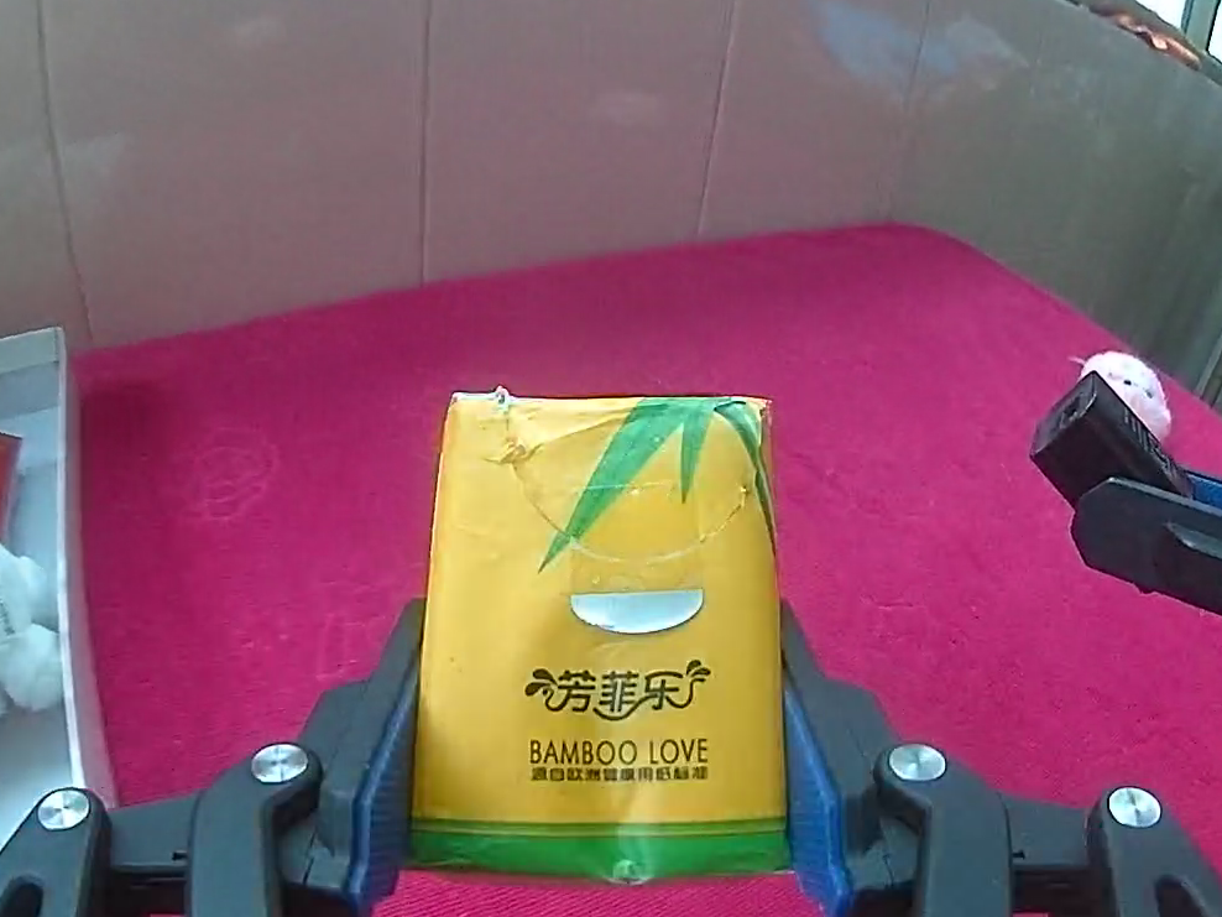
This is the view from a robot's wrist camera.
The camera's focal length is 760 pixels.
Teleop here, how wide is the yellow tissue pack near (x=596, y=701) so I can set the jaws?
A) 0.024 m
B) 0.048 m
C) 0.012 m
B)
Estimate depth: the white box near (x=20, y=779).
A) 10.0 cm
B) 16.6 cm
B)
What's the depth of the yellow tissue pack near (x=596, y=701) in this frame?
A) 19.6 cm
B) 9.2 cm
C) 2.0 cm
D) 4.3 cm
B)
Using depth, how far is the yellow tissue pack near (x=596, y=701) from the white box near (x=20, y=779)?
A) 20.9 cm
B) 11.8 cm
A)
